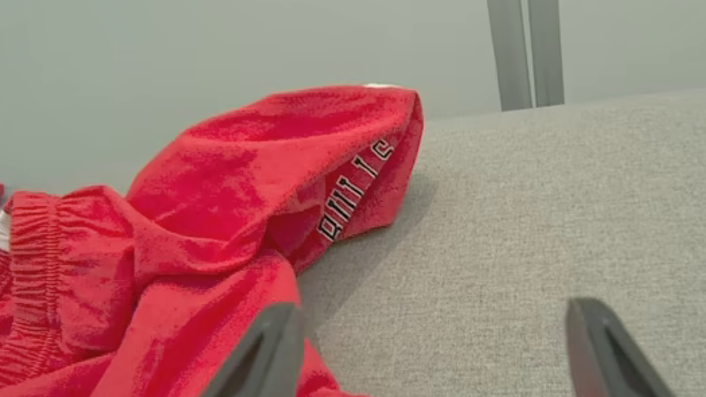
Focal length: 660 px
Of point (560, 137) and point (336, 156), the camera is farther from point (560, 137).
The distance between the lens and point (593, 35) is 28.8 inches.
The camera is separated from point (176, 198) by 11.9 inches.
